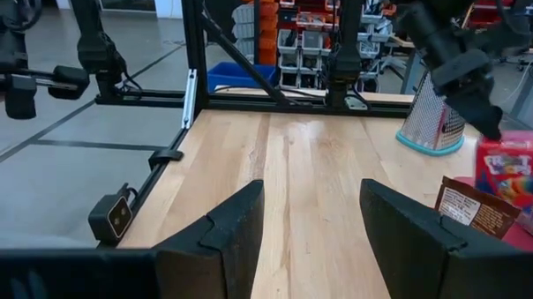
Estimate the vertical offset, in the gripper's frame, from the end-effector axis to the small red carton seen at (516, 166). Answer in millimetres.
For the arm to point straight at the small red carton seen at (516, 166), its up/down shift in the gripper's frame is 93 mm down.

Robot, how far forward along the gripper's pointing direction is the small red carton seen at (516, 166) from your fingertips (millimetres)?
Depth-wise, along the approach, the small red carton seen at (516, 166) lies in front of the fingers by 217 mm.

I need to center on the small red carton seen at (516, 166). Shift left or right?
Compared with the jaws, the small red carton seen at (516, 166) is off to the right.

